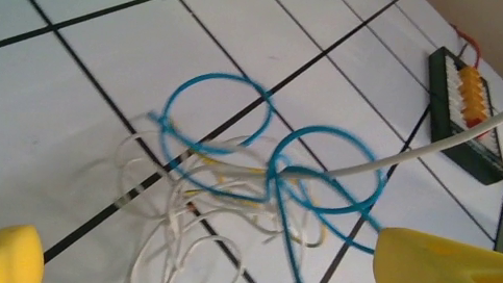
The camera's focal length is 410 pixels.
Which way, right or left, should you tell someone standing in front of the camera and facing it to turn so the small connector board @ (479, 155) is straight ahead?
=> left
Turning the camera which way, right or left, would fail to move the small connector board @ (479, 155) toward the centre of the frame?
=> left
